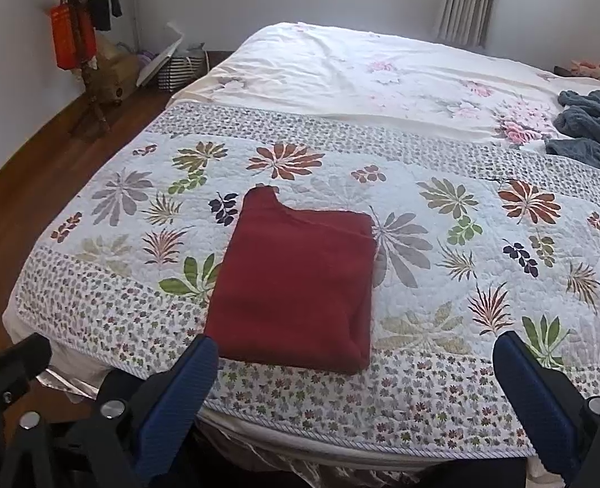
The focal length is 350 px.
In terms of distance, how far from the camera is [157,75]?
7.429ft

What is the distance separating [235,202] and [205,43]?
2263 mm

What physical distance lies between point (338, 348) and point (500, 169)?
2.123ft

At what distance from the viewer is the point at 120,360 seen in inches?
18.60

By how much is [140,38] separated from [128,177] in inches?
97.29

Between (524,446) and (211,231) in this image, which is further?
(211,231)

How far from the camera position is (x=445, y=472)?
1.199 feet

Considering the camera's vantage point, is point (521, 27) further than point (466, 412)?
Yes

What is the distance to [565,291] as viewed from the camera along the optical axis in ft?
1.685

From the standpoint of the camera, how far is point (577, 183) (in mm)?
704

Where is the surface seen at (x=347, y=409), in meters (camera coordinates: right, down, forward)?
(0.058, 0.225, 0.432)

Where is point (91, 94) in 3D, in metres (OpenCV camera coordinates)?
(-1.487, -0.996, 1.914)

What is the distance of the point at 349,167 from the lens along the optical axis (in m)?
0.787

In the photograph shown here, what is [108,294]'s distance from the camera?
548 millimetres

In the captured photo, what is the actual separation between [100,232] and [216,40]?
222.9 centimetres

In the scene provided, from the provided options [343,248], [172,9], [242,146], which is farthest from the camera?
[172,9]

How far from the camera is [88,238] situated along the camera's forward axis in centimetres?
63.9

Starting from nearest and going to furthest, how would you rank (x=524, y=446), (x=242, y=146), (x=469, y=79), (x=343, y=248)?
(x=524, y=446)
(x=343, y=248)
(x=242, y=146)
(x=469, y=79)

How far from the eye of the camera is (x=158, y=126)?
0.957 metres

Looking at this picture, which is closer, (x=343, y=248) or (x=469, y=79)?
(x=343, y=248)

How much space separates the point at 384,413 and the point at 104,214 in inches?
26.56

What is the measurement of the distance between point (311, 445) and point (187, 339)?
23.9cm

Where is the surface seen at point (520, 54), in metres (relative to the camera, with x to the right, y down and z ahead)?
(1.340, -1.215, 1.610)
